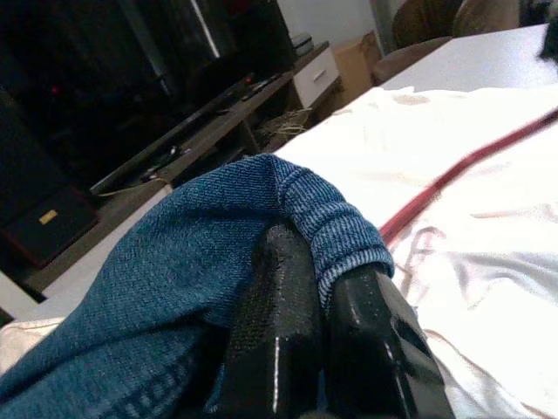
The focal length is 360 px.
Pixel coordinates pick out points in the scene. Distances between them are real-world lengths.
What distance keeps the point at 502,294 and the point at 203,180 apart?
0.785 feet

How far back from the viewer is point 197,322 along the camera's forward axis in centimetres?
9.5

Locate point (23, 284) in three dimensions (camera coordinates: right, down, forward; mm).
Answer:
(-795, 226, 1078)

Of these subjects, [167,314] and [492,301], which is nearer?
[167,314]

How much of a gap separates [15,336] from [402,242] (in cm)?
48.2

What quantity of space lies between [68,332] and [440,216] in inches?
12.74

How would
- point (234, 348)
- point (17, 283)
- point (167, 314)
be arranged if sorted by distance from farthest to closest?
point (17, 283)
point (167, 314)
point (234, 348)

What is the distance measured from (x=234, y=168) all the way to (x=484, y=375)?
0.20 metres

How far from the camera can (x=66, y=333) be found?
0.09 meters

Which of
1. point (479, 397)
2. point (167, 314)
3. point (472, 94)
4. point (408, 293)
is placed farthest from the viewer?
point (472, 94)

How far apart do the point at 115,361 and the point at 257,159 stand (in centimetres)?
6.2

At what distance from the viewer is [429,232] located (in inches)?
12.87

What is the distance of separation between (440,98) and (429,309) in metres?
0.48

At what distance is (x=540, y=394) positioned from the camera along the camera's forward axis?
0.19 metres

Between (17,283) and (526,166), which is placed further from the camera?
(17,283)

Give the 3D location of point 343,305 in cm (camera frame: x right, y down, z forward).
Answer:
(1.1, 1.7, 6.2)

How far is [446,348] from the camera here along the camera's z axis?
225 mm

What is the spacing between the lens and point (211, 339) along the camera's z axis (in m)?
0.10

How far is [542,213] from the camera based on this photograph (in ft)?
1.04

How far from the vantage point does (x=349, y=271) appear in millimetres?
68

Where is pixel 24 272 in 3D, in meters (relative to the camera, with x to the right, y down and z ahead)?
(-0.818, 0.198, 1.117)

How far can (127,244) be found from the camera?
3.93 inches

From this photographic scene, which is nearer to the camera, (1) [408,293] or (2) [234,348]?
(2) [234,348]
